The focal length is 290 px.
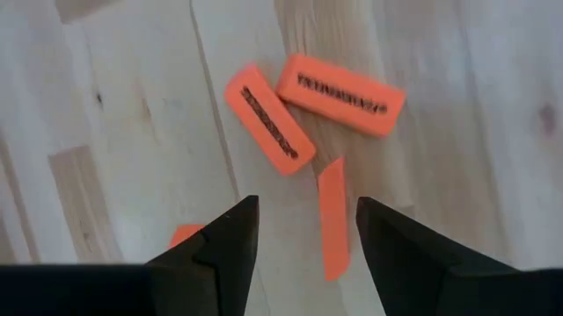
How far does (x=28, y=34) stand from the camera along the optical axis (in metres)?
0.182

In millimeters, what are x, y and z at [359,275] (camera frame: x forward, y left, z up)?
(150, -41, -62)

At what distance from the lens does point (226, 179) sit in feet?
0.528

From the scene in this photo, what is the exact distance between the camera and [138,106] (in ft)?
0.553

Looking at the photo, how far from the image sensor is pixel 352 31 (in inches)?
5.27

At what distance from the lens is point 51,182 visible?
0.639 feet

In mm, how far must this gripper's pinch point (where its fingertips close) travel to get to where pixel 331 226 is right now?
41

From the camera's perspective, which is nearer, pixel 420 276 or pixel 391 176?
pixel 420 276

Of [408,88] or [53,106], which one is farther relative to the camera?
[53,106]

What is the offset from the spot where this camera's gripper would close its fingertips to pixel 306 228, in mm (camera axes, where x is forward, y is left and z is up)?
(44, -3, -19)

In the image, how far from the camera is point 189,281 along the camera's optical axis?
4.7 centimetres

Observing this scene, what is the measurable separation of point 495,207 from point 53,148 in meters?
0.261

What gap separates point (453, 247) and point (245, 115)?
4.15 inches

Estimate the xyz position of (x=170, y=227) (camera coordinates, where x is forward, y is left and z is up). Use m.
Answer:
(0.175, 0.068, -0.043)

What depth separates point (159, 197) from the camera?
0.174 m

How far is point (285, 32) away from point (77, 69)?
13.4cm

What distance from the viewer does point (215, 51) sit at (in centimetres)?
15.2

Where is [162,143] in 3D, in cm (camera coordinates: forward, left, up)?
(16.8, 7.0, 0.9)

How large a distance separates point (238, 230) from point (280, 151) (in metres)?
0.070

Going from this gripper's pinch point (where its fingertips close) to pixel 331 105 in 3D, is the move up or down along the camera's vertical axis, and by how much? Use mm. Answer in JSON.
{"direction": "up", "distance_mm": 43}

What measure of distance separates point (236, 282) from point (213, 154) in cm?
9.7

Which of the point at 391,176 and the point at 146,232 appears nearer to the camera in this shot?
the point at 391,176

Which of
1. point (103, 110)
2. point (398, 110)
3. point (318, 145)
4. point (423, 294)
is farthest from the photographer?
point (103, 110)

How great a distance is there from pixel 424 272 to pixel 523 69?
0.361ft

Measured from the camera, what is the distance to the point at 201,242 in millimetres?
68

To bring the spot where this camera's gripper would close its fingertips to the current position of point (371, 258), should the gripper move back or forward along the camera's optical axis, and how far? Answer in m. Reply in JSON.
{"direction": "back", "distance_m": 0.018}

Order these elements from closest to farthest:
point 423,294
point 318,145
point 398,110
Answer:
point 423,294 → point 398,110 → point 318,145
